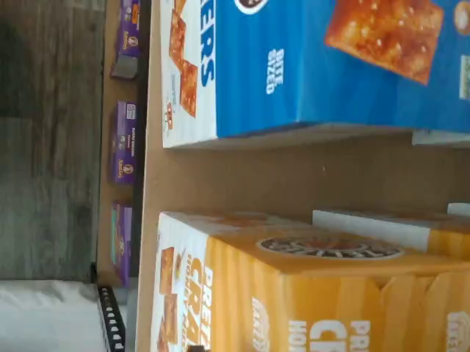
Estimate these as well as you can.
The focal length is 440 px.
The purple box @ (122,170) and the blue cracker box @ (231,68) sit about 60.7 centimetres from each other.
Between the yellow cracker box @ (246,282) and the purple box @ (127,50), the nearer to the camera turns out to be the yellow cracker box.
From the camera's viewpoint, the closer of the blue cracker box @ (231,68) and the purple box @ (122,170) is the blue cracker box.
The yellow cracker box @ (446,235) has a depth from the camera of 23.1 centimetres.
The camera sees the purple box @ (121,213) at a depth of 79.0 centimetres.
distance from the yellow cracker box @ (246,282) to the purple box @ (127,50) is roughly 68.4 centimetres
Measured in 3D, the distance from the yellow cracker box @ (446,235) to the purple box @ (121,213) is 64.5 centimetres.
